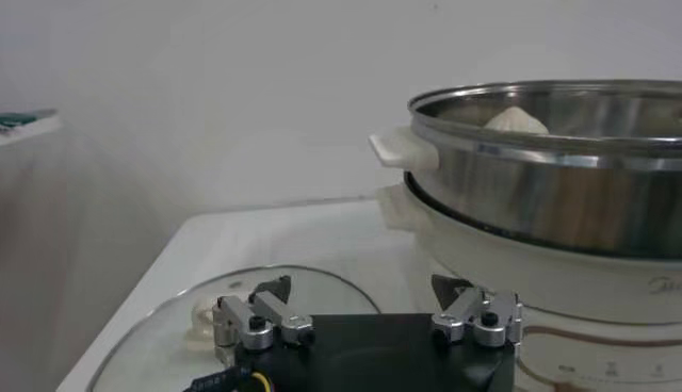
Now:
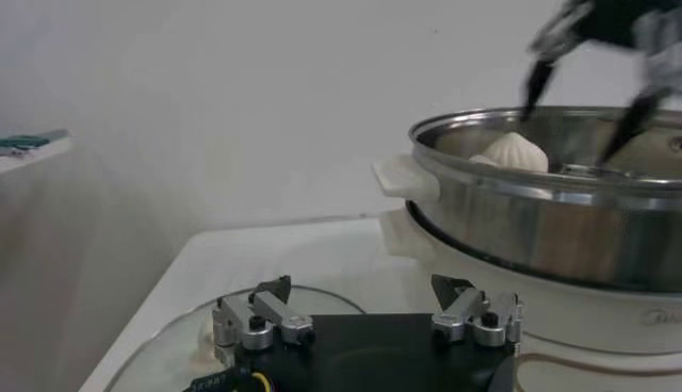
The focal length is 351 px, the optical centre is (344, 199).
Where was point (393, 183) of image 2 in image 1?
[391, 152]
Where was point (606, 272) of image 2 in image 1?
[612, 238]
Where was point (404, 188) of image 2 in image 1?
[402, 156]
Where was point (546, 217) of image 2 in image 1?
[549, 182]
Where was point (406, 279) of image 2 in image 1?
[404, 259]
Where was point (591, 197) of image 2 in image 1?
[596, 159]
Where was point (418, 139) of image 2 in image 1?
[417, 110]
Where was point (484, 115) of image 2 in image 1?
[485, 90]
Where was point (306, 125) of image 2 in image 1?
[302, 104]
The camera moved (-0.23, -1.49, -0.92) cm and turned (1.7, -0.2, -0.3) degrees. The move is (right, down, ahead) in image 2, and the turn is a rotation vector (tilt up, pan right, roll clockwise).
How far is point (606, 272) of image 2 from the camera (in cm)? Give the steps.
Same point in image 1: (612, 238)
Lens distortion: small
Without the rotation = (612, 238) rotated by (-1.7, 0.2, 0.3) degrees = (615, 250)
Parallax in y = 250 - 272 = -22 px
Pixels from centre = 250 - 199 = 51 px
Depth = (focal length × move down - pixels from centre × move ahead) / parallax = (351 × (-1.49) - 51 × (-0.92)) / (-22) = (-522.99 - (-46.92)) / (-22) = -476.07 / (-22) = 21.6 cm
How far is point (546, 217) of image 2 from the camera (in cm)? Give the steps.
Same point in image 1: (549, 182)
Lens distortion: small
Without the rotation = (549, 182) rotated by (-1.7, 0.2, 0.3) degrees = (551, 193)
Parallax in y = 193 - 217 = -24 px
Pixels from centre = 193 - 199 = -6 px
Depth = (focal length × move down - pixels from centre × move ahead) / parallax = (351 × (-1.49) - (-6) × (-0.92)) / (-24) = (-522.99 - 5.52) / (-24) = -528.51 / (-24) = 22.0 cm
